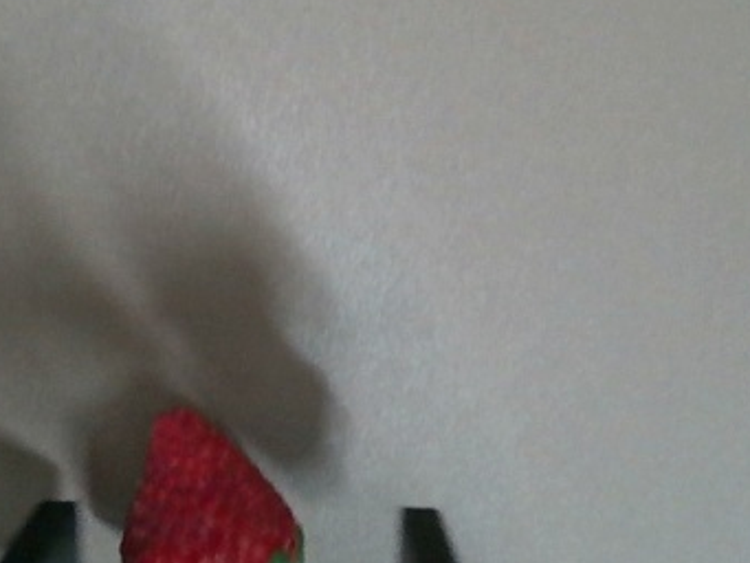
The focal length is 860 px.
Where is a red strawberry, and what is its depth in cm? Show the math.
Position in the image: (214, 544)
Endpoints: (134, 505), (301, 551)
Apparent span = √((301 - 134)² + (551 - 505)²) = 173 px
Real span ≈ 2.7 cm
Distance = focal length × real span / apparent span = 860 × 2.7 / 173 = 13.4 cm
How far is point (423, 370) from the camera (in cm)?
16.9
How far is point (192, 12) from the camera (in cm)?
13.5
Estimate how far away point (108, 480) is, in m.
0.156
